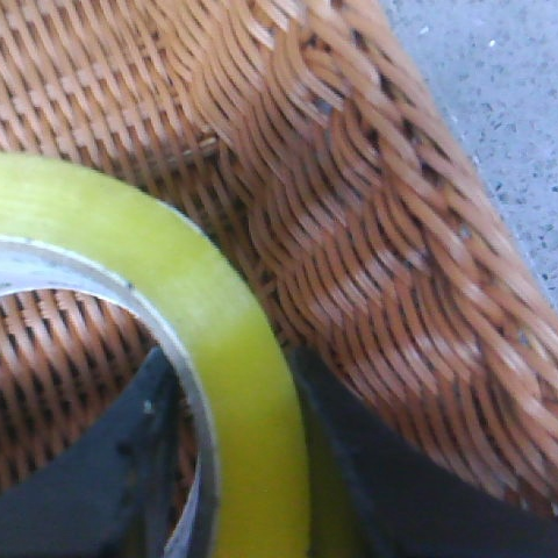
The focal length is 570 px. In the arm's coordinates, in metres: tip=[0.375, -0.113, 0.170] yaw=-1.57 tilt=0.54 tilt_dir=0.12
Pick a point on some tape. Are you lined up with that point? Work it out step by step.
Tape: at (220, 315)
Spot straight below the gripper: (229, 419)
Offset right in the picture: about -0.001 m
Offset up in the picture: about 0.019 m
Picture right, in the arm's axes = (cos(yaw), sin(yaw)) = (cos(-1.57), sin(-1.57)) = (0.001, -1.000)
Picture up, in the arm's axes = (-sin(yaw), cos(yaw)) = (1.000, 0.001)
Move = offset right * picture right + offset up * picture up = -0.001 * (0.001, -1.000) + 0.019 * (1.000, 0.001) = (0.019, 0.001) m
New position = tip + move = (0.375, -0.113) + (0.019, 0.001) = (0.394, -0.112) m
Distance to move = sqrt(0.019^2 + 0.001^2) = 0.019 m
Lined up (within 0.02 m)? 0.019 < 0.02, so yes
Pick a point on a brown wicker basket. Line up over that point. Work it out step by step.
Brown wicker basket: at (381, 257)
Spot straight below the gripper: (229, 419)
Offset right in the picture: about 0.033 m
Offset up in the picture: about 0.036 m
Picture right, in the arm's axes = (cos(yaw), sin(yaw)) = (cos(-1.57), sin(-1.57)) = (0.001, -1.000)
Picture up, in the arm's axes = (-sin(yaw), cos(yaw)) = (1.000, 0.001)
Move = offset right * picture right + offset up * picture up = 0.033 * (0.001, -1.000) + 0.036 * (1.000, 0.001) = (0.036, -0.033) m
New position = tip + move = (0.375, -0.113) + (0.036, -0.033) = (0.411, -0.146) m
Distance to move = sqrt(0.036^2 + (-0.033)^2) = 0.049 m
Lined up already (within 0.02 m)? 0.049 >= 0.02, so no
